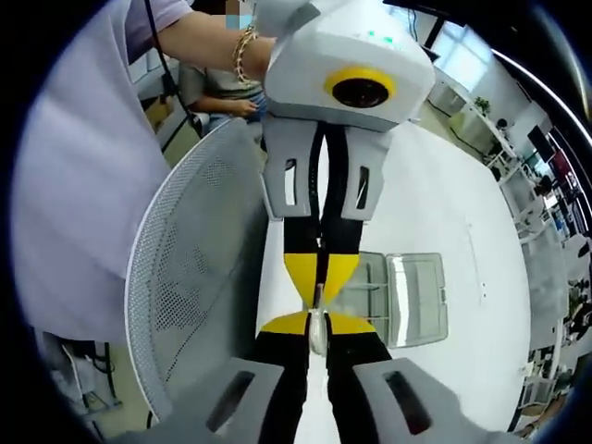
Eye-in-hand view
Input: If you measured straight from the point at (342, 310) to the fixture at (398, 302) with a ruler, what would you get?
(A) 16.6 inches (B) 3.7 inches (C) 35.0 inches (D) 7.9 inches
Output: B
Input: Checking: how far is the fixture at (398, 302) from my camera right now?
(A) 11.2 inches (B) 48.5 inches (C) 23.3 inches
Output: A
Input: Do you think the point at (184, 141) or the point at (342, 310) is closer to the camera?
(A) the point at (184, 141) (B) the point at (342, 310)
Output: B
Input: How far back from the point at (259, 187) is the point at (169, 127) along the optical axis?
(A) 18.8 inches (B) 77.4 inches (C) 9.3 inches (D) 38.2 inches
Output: D
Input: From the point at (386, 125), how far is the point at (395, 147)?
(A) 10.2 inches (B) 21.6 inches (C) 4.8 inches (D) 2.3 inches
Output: B
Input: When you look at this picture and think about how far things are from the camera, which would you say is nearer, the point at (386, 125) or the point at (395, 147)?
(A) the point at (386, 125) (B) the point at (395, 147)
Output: A
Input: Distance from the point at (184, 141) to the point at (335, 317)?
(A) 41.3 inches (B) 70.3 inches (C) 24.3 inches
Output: B
